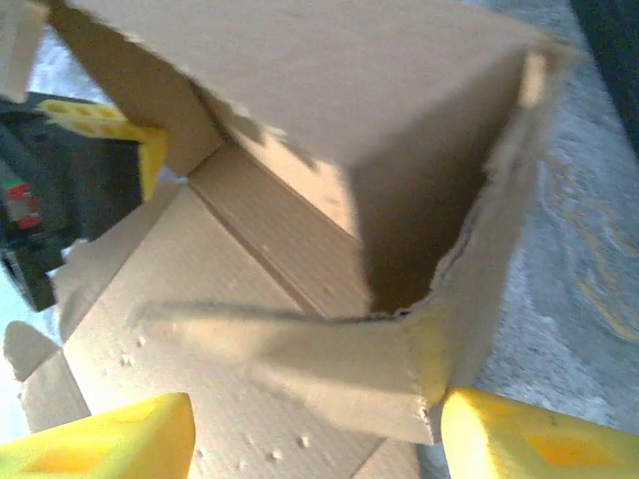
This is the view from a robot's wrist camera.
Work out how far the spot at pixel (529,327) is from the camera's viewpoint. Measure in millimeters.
~168 mm

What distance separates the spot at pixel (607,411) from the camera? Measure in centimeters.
~15 cm

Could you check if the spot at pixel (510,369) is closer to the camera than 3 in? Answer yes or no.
No

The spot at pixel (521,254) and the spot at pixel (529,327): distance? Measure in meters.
~0.03 m

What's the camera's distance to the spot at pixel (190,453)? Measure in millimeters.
~91 mm

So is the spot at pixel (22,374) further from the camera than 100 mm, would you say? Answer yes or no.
Yes

